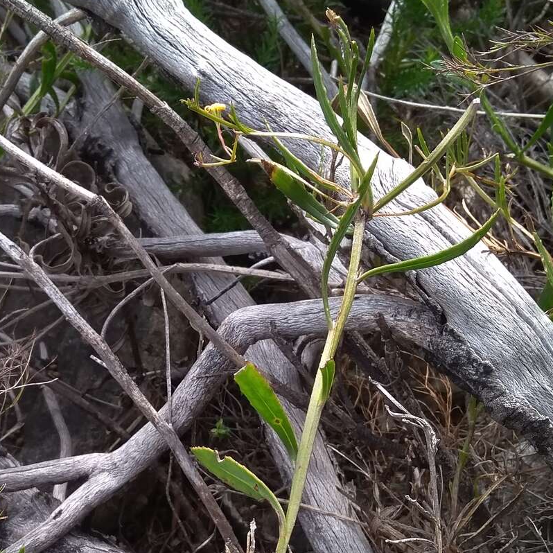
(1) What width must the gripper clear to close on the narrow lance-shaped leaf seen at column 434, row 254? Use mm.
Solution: 7
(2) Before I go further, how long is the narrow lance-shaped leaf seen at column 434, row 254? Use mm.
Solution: 62
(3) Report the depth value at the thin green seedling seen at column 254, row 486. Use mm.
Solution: 499
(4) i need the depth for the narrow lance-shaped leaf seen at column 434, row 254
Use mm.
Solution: 573
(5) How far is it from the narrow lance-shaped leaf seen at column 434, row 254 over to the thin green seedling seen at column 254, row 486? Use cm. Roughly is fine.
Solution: 15
